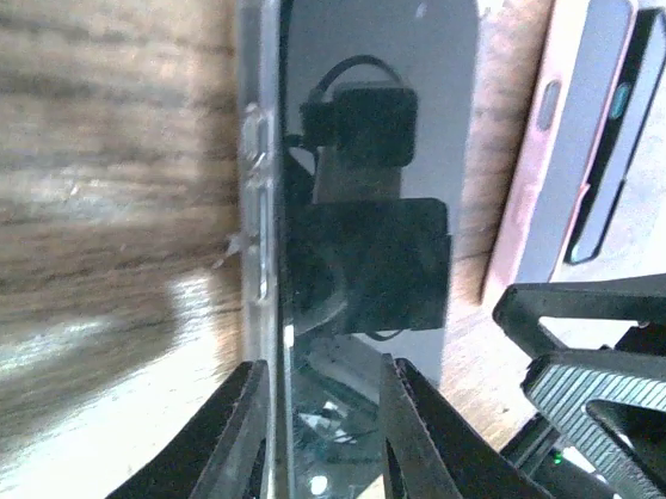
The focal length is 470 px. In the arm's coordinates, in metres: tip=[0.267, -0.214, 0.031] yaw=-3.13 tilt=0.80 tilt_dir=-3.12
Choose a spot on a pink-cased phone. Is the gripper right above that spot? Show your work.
Pink-cased phone: at (594, 6)
Spot straight below the gripper: (271, 348)
Gap right in the image ≈ 0.163 m
Gap up in the image ≈ 0.069 m
Image right, in the arm's axes = (cos(yaw), sin(yaw)) = (cos(-3.13), sin(-3.13)) = (-1.000, -0.012)
Image up, in the arm's axes = (-sin(yaw), cos(yaw)) = (0.012, -1.000)
Move = gap right × image right + gap up × image up = 0.163 × (-1.000, -0.012) + 0.069 × (0.012, -1.000) = (-0.162, -0.071) m
New position = tip + move = (0.267, -0.214) + (-0.162, -0.071) = (0.105, -0.285) m
Length of the move = √((-0.162)² + (-0.071)²) = 0.177 m
Lined up (within 0.02 m)? 0.177 ≥ 0.02, so no
